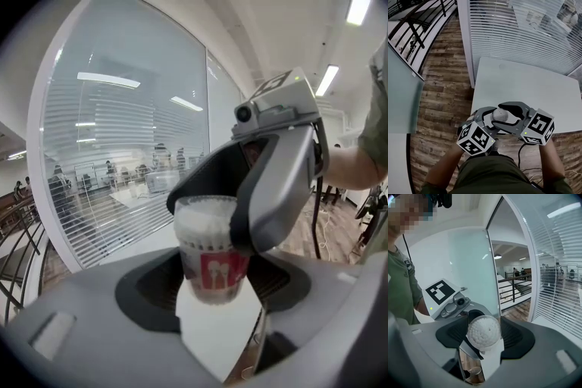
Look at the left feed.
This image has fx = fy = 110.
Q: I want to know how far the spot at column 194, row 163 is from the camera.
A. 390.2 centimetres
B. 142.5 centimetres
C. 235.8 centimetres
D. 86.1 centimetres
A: D. 86.1 centimetres
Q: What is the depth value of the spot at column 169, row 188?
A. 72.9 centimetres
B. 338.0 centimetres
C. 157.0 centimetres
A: A. 72.9 centimetres
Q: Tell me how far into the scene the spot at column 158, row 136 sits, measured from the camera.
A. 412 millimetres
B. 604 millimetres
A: B. 604 millimetres
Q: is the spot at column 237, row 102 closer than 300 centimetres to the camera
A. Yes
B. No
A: A. Yes
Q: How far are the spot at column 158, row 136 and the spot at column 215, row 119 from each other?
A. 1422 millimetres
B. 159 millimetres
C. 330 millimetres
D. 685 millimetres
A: D. 685 millimetres
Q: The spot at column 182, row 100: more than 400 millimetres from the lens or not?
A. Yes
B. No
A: A. Yes
